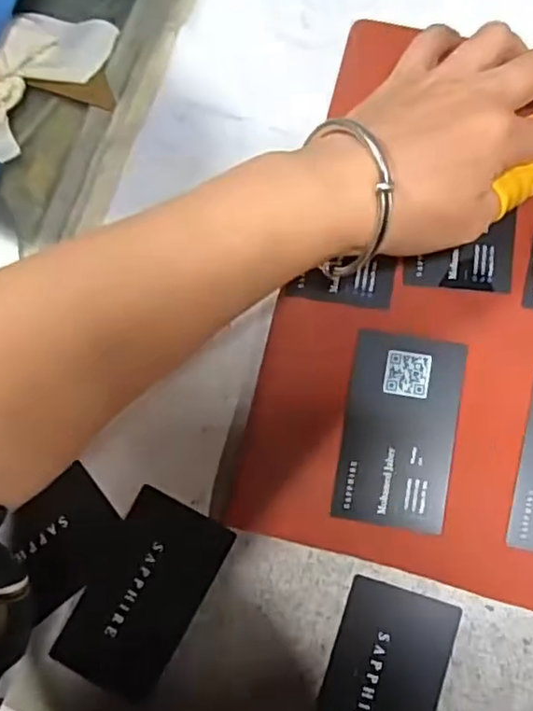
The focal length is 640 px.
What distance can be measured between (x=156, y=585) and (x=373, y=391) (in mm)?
135

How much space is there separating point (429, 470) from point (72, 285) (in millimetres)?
168

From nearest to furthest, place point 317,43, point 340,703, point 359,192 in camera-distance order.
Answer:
point 359,192 < point 340,703 < point 317,43

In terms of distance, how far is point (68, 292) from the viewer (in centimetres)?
21.5

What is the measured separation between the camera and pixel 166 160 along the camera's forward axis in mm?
337

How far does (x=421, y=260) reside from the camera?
30.0 cm

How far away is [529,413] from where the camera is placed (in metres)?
0.277

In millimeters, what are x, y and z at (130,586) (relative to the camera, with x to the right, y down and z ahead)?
(-62, 107, 297)

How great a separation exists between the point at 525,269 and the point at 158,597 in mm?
229

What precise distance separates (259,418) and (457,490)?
9.7cm

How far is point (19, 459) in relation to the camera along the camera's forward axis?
9.08 inches

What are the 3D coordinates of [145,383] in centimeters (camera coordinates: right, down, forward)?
(-4.5, 1.1, 24.8)

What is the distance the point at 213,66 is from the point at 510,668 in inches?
12.90

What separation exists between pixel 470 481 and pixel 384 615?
0.072m

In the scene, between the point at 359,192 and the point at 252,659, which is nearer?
the point at 359,192

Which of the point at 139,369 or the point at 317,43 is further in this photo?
the point at 317,43

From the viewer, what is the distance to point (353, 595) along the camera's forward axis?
283 mm

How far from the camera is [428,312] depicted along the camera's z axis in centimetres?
29.6

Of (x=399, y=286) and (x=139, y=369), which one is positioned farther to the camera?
(x=399, y=286)

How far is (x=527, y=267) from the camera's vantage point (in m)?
0.292

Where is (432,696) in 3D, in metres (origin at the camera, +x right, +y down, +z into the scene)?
(0.073, 0.150, 0.269)

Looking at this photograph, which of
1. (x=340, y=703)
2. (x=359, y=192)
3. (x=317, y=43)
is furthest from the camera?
(x=317, y=43)

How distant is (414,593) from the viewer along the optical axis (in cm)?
27.9
